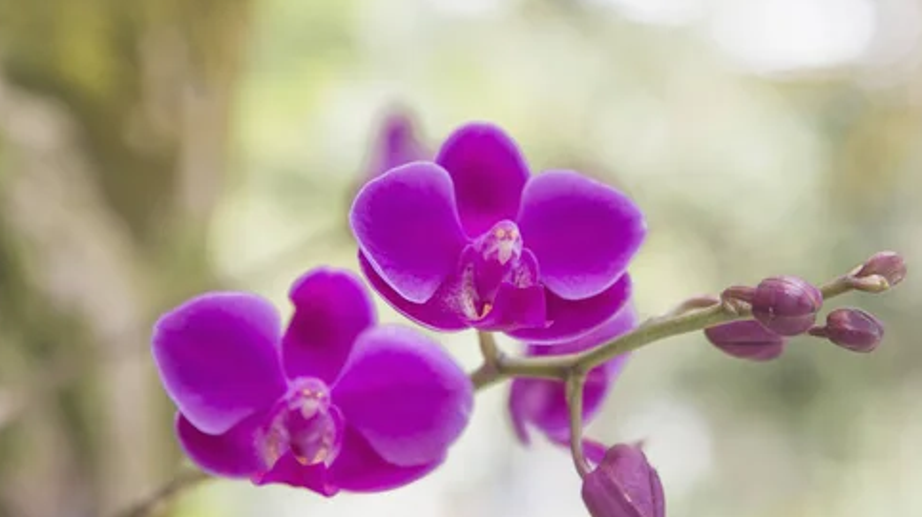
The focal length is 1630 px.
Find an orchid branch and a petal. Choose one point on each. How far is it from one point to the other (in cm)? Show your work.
Orchid branch: pixel (644, 334), depth ~ 30.2 cm
Petal: pixel (220, 357), depth ~ 32.2 cm
Offset across the image ~ 8.2 cm
Depth offset = 32.2 - 30.2 = 2.0 cm
Total distance = sqrt(offset across the image**2 + depth offset**2) = sqrt(8.2**2 + 2.0**2) = 8.4 cm
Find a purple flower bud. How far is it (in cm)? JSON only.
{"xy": [625, 496], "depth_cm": 31.2}
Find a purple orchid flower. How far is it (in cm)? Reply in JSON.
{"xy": [310, 388], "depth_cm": 33.3}
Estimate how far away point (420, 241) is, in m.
0.32
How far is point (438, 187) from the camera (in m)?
0.32
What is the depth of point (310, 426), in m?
0.32
